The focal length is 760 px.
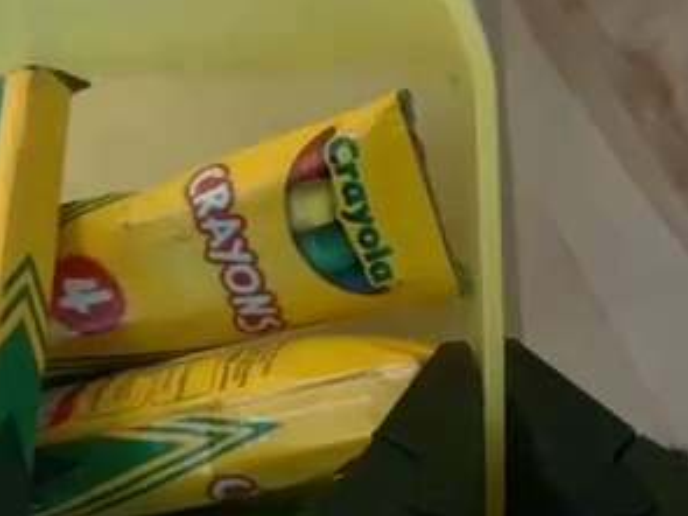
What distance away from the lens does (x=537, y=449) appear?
0.074 meters

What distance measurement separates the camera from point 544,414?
79 mm

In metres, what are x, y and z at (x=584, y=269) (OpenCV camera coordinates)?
(0.090, 0.004, 0.275)

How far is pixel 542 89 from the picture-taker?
284 mm

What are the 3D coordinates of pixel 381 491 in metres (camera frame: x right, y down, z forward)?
(0.003, 0.020, 0.064)

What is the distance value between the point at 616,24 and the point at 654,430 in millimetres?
147

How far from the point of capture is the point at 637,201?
26.2cm

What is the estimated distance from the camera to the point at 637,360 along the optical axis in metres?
0.264

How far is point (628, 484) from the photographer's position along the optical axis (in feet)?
0.208

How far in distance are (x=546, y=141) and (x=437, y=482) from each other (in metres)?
0.238

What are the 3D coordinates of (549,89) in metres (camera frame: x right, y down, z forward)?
(0.079, -0.064, 0.282)

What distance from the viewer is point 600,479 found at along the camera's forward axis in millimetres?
65

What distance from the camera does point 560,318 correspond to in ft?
0.924

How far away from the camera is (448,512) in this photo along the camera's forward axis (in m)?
0.061
